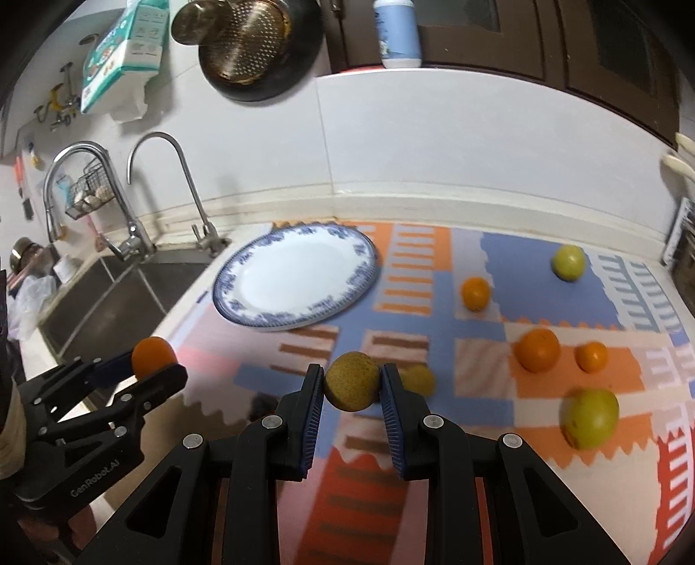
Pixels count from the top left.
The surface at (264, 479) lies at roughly 5.0 cm from the camera.
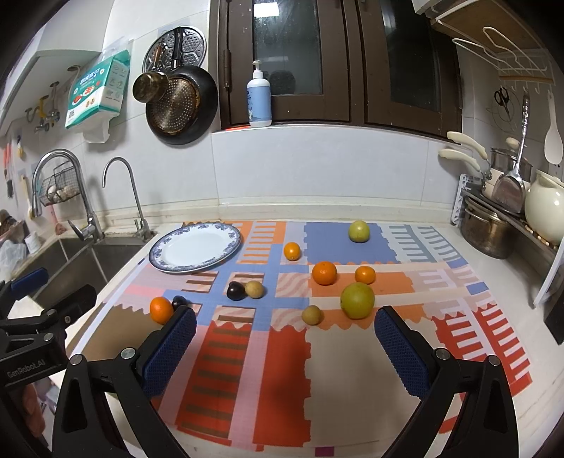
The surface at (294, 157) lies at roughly 51.2 cm from the camera.
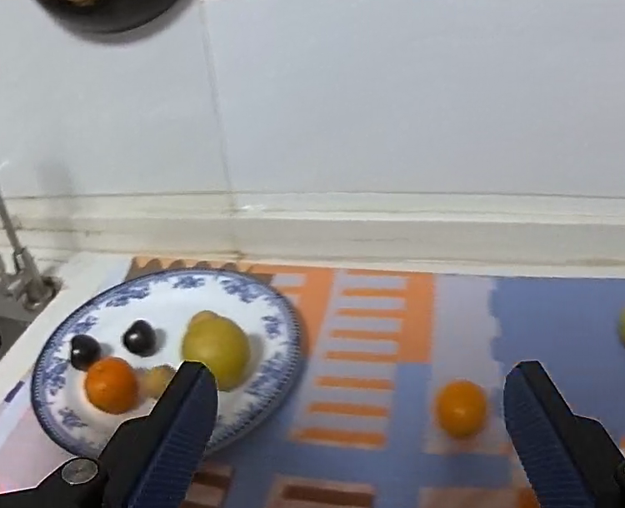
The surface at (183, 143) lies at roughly 46.6 cm from the camera.
